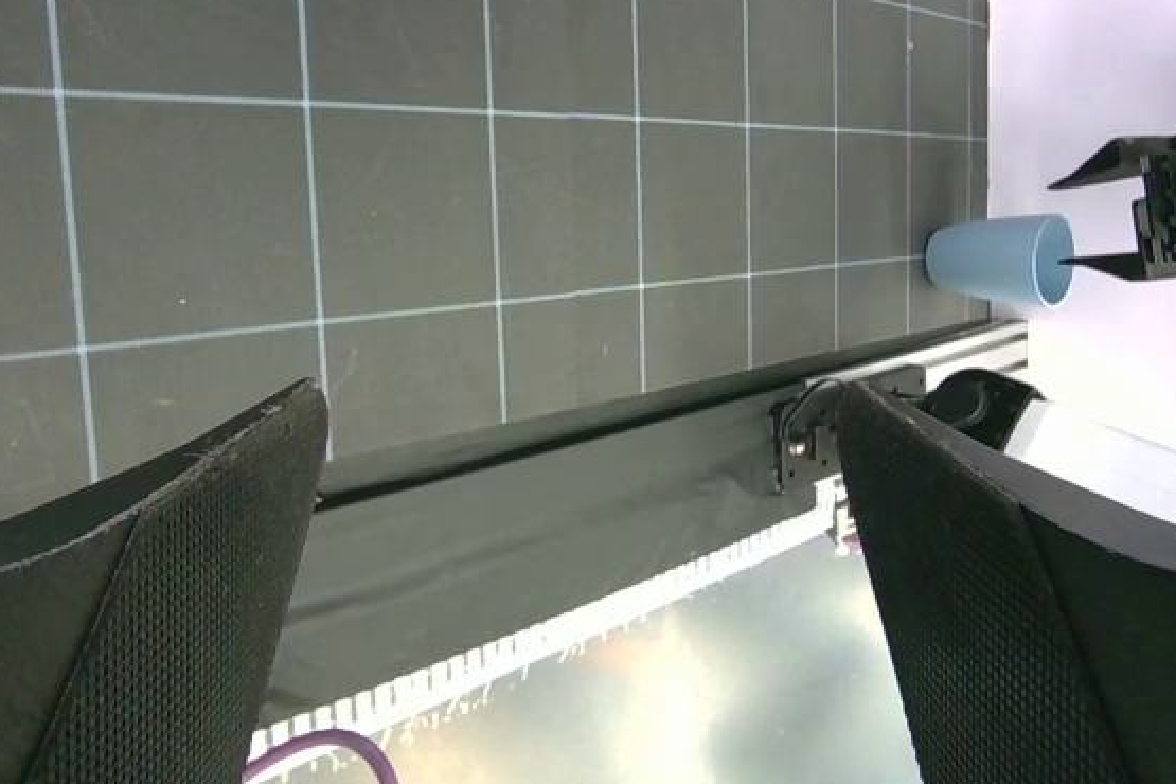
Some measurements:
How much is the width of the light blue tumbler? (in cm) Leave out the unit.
7.0
